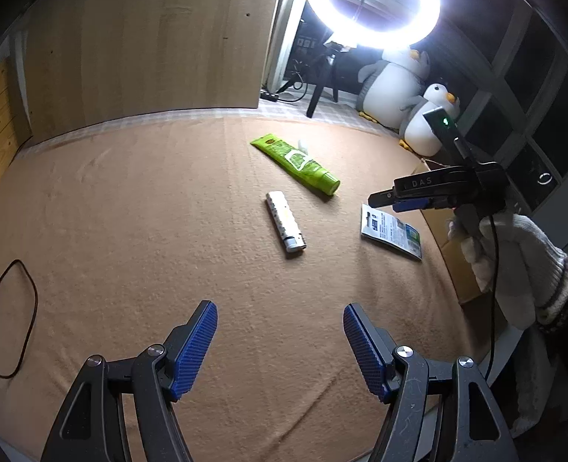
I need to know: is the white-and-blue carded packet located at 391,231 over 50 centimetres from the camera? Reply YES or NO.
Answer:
NO
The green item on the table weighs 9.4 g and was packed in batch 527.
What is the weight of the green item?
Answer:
The green item weighs 9.4 g.
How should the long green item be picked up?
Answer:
Pinch gently across its narrow width.
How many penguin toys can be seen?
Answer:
Two penguin toys.
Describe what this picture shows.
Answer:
A gripper's dark fingers reach over a brown tabletop with a few small packaged items on it, while another gripper is held at the right and penguin toys sit near a bright ring light at the back.
